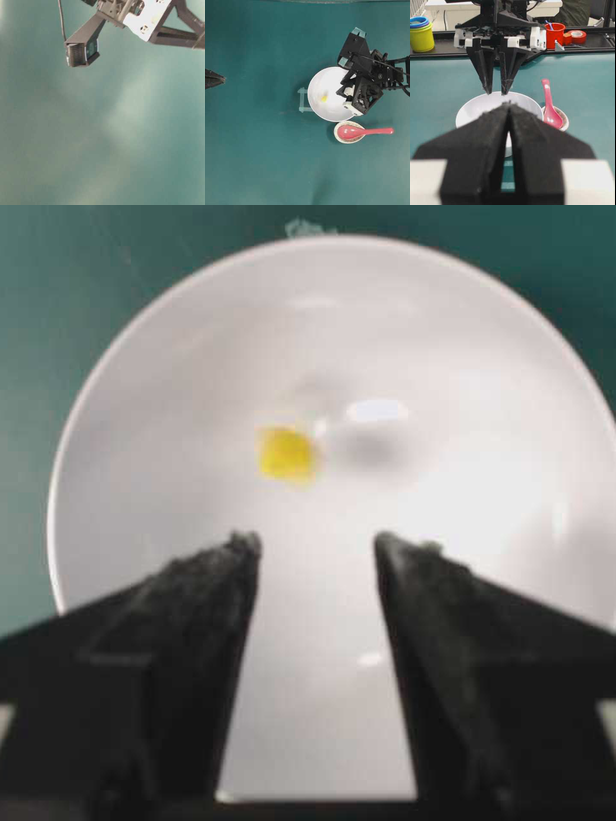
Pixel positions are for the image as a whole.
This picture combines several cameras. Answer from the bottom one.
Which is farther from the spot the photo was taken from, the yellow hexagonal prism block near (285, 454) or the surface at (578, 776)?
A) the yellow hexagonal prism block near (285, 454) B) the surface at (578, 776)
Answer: A) the yellow hexagonal prism block near (285, 454)
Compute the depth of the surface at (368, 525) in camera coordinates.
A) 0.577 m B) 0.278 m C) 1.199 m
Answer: B) 0.278 m
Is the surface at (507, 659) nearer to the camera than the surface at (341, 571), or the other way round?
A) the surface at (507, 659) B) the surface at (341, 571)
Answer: A) the surface at (507, 659)
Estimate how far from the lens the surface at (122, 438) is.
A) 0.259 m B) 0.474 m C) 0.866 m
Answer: A) 0.259 m
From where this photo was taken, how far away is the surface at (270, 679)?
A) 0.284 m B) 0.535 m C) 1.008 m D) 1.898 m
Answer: A) 0.284 m
